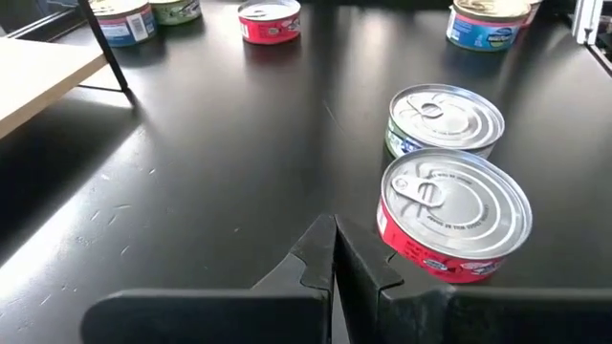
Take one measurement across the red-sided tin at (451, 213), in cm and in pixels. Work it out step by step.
Real size ≈ 8.1 cm
Edge pixels: (386, 169), (510, 252)
Size in the image = sqrt((510 - 386)^2 + (252 - 169)^2) = 149 px
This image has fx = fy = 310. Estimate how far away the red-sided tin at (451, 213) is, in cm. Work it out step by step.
Depth = focal length * real size / size in the image = 310 * 8.1 / 149 = 16.9 cm
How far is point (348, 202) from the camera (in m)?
0.226
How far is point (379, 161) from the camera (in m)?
0.253
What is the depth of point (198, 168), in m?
0.254
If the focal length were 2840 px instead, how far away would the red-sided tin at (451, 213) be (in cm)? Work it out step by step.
Depth = focal length * real size / size in the image = 2840 * 8.1 / 149 = 154.4 cm
